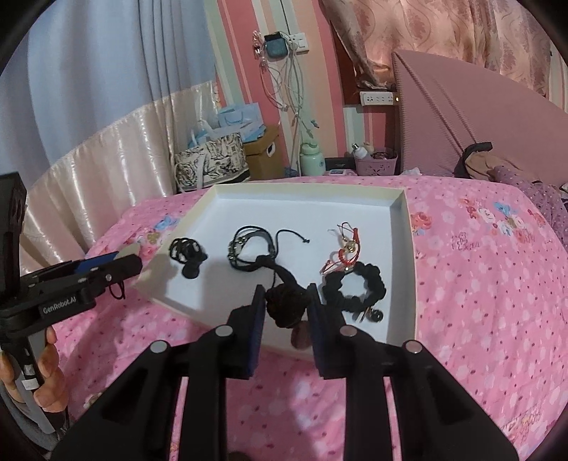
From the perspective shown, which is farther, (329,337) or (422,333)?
(422,333)

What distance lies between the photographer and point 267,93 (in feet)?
2.731

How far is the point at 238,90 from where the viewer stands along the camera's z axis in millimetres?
839

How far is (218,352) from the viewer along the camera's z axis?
6.4 centimetres

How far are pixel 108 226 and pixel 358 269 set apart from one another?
0.605 meters

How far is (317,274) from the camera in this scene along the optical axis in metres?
0.247

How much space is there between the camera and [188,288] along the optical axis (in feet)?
0.871

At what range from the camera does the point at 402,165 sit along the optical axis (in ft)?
2.605

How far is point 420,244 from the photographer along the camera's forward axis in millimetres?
241

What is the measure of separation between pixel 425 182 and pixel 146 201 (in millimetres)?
638

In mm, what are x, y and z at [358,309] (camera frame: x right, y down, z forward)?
(72, 74, 196)

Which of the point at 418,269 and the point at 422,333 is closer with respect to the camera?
the point at 422,333

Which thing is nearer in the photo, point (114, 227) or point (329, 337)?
point (329, 337)

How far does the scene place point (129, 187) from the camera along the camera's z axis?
0.506 m

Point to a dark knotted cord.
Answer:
[286, 305]

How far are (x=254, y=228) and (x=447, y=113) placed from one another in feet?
2.932

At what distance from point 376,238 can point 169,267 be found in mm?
299

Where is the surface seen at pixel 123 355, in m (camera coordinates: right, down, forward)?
(-0.213, 0.163, 0.195)
